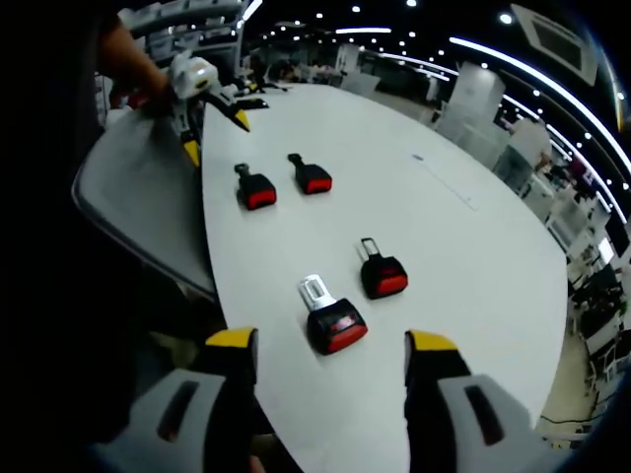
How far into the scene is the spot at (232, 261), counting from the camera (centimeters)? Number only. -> 24.2
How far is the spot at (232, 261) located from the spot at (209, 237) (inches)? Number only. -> 2.2
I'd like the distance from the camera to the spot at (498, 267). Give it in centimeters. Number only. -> 31.3
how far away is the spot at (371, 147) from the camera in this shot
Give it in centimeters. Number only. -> 57.0
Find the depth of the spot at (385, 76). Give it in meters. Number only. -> 4.139
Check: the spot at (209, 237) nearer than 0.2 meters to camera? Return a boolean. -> False
